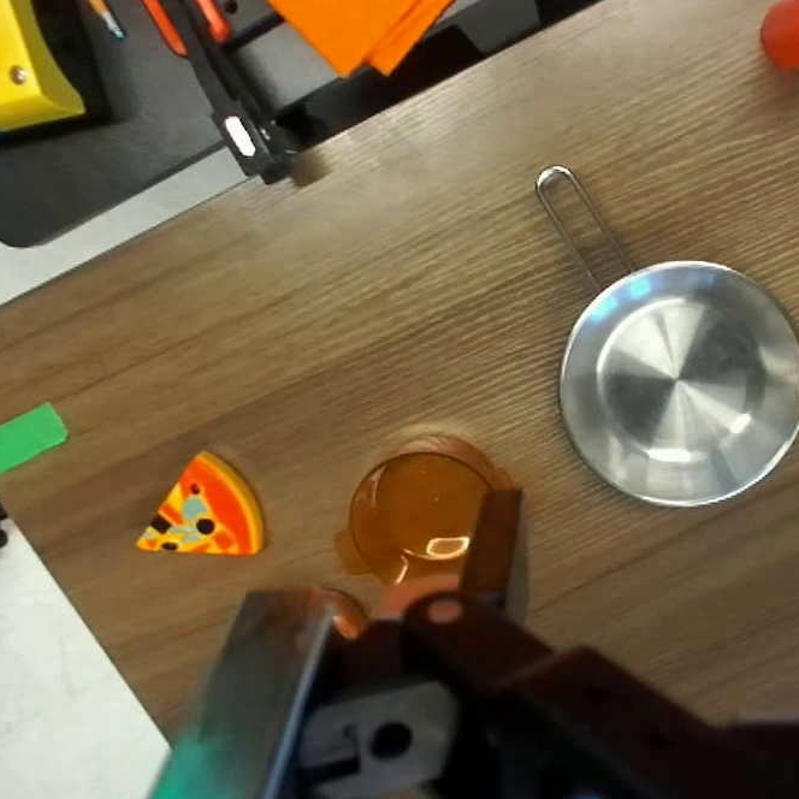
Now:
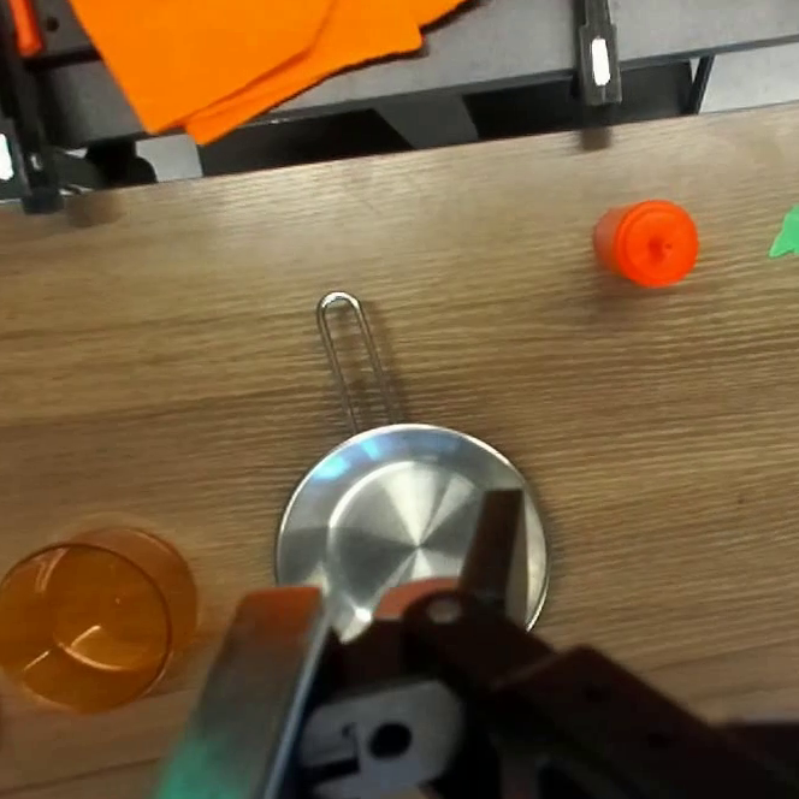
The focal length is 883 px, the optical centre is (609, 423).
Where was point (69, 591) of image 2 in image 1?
[394, 504]
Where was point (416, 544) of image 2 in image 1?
[675, 377]
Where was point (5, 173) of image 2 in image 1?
[248, 150]
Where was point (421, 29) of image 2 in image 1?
out of view
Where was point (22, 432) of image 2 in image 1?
[315, 382]
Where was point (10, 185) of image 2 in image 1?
[255, 159]
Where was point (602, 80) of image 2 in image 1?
out of view
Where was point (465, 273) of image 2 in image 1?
[650, 114]
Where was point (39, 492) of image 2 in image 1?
[345, 429]
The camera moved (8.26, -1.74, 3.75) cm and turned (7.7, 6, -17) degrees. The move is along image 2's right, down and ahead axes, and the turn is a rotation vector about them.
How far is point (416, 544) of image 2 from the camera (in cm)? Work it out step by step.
In image 1: (675, 377)
Lens distortion: small
With the camera's turn undone = (675, 377) rotated by (-7.7, -6, 17) degrees = (577, 502)
Parallax in x = 577 - 416 = 161 px
Pixels from centre = 577 - 609 = -32 px
Depth = (focal length * move right - pixels from centre * move ahead) / parallax = (883 * 8.26 - (-32) * 3.75) / 161 = (7293.58 - (-120)) / 161 = 7413.58 / 161 = 46.0 cm
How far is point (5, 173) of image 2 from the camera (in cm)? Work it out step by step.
In image 1: (248, 150)
Lens distortion: small
With the camera's turn undone = (248, 150) rotated by (-7.7, -6, 17) degrees = (234, 159)
Parallax in x = 234 - 5 = 229 px
Pixels from centre = 234 - 609 = -375 px
Depth = (focal length * move right - pixels from centre * move ahead) / parallax = (883 * 8.26 - (-375) * 3.75) / 229 = (7293.58 - (-1406.25)) / 229 = 8699.83 / 229 = 38.0 cm
